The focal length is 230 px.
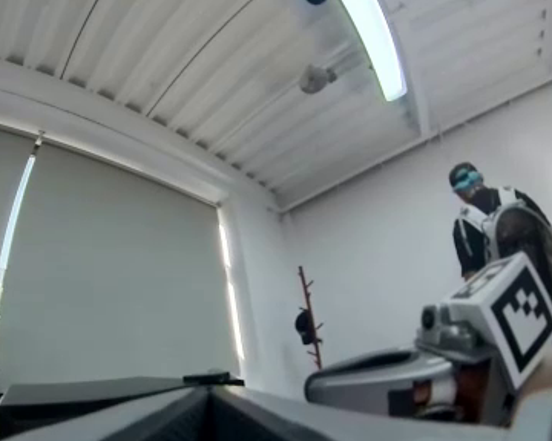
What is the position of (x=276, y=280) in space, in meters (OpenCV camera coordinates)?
(0.024, 0.627, 2.414)

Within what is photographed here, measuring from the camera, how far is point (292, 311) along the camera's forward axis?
8.030 ft

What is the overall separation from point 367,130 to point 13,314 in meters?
3.23

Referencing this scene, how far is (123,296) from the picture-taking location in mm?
1132

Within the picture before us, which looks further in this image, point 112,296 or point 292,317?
point 292,317

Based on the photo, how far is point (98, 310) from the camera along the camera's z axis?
961mm

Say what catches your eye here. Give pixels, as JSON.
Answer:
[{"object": "ceiling lamp", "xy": [373, 16]}]

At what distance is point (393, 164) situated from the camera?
2813 millimetres

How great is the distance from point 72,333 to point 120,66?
1749mm

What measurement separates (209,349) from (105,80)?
7.101ft

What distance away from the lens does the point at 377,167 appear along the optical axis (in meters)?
2.89

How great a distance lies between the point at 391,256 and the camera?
8.247 feet

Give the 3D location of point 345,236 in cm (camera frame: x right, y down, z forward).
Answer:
(81.7, 17.2, 282.1)

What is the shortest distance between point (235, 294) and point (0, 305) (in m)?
1.75

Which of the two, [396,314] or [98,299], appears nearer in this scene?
[98,299]

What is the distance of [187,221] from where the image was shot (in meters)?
1.94

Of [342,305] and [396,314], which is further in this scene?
[342,305]

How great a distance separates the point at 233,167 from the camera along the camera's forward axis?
245.8 cm
